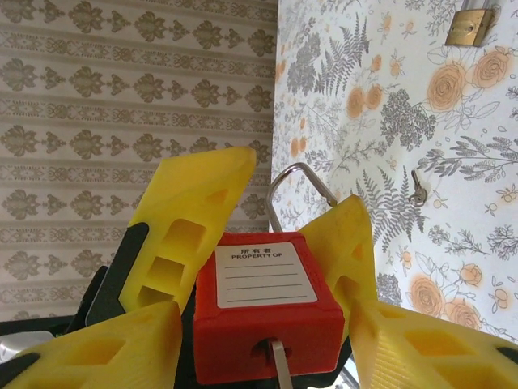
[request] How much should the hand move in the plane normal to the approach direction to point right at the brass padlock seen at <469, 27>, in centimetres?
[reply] Right by 16.3 centimetres, then up by 8.7 centimetres
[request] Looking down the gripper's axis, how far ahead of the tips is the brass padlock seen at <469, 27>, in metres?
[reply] 0.206 metres
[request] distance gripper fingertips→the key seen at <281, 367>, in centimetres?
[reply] 1.8 centimetres
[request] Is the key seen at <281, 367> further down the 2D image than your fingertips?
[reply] Yes
